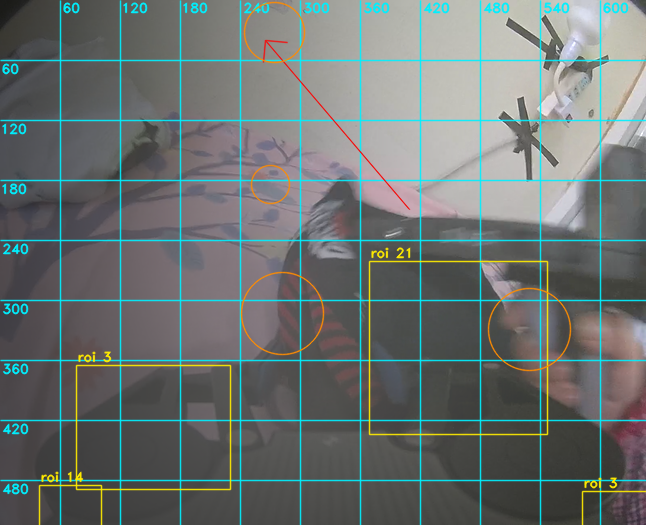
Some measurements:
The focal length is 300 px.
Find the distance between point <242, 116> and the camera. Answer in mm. Close to 384 mm.
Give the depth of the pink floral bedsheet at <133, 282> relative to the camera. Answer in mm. Looks like 162 mm.
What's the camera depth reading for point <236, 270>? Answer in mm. About 213 mm.
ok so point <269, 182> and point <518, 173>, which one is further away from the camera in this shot Point <518, 173> is further away.
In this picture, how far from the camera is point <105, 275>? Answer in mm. Looks like 154 mm.
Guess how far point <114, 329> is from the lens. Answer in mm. 137 mm from the camera.
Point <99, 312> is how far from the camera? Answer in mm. It's roughly 137 mm from the lens.
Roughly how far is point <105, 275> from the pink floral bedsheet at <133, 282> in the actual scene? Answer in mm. approx 21 mm
